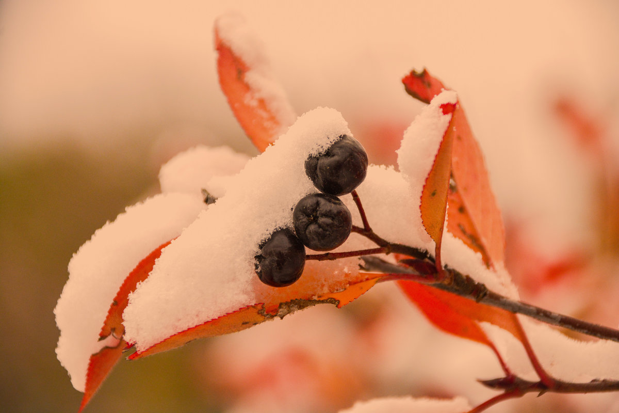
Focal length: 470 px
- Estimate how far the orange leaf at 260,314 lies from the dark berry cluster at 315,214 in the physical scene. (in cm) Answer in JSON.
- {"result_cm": 1.6}
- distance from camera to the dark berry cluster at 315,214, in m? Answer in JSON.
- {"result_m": 0.065}
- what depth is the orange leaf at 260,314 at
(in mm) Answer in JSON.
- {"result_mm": 65}
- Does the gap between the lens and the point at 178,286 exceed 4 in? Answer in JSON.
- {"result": false}
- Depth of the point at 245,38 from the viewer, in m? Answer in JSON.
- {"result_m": 0.093}
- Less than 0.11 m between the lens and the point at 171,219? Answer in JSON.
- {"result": true}
